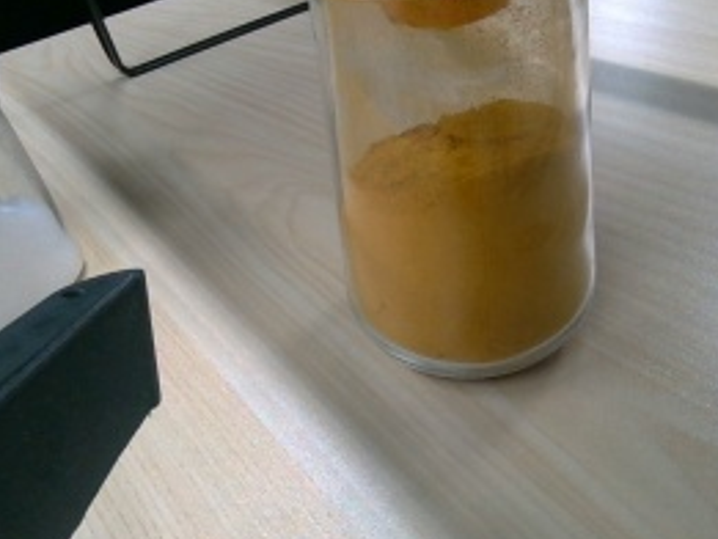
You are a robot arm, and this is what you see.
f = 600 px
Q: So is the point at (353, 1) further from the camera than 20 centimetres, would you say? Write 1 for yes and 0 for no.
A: 0
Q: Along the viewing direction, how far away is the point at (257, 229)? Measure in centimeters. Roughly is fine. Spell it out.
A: Twenty-one centimetres.
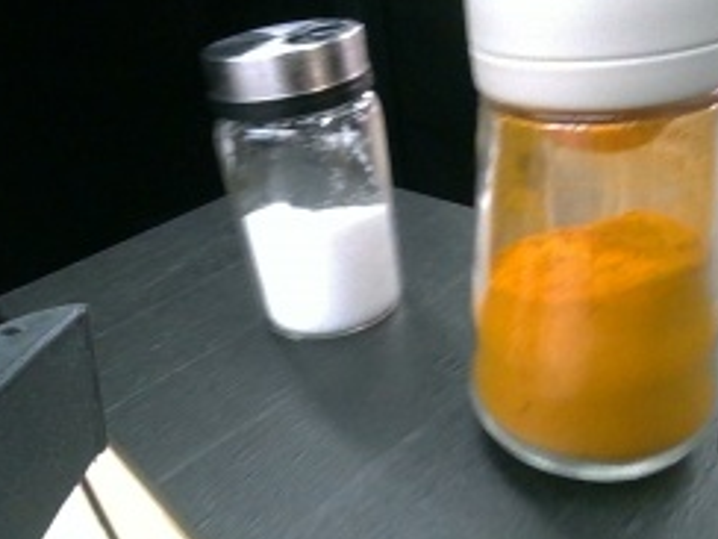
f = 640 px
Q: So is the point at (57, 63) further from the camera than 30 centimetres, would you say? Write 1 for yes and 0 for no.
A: 1
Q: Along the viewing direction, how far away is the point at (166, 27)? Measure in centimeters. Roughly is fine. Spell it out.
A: Eighty-one centimetres.
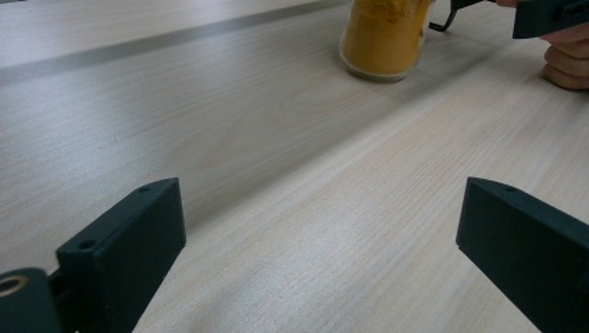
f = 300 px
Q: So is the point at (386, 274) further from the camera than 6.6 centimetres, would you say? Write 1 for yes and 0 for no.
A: 1
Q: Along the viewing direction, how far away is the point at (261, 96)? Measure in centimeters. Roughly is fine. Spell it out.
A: Twenty-four centimetres.
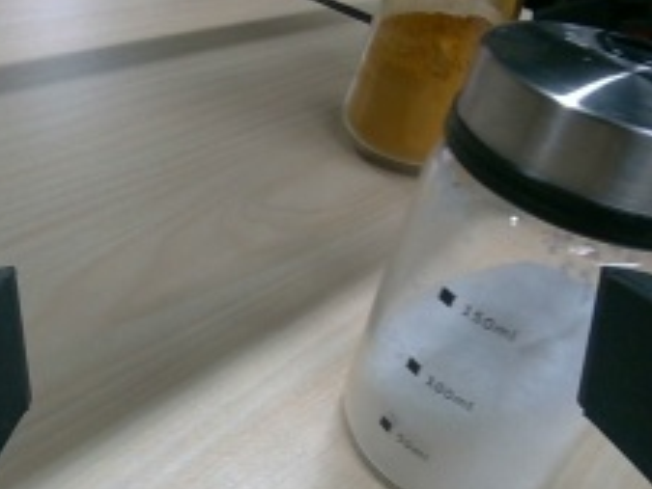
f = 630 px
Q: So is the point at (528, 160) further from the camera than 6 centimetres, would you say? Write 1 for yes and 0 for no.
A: 1
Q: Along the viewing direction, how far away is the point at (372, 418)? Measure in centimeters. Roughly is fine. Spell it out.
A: Sixteen centimetres.
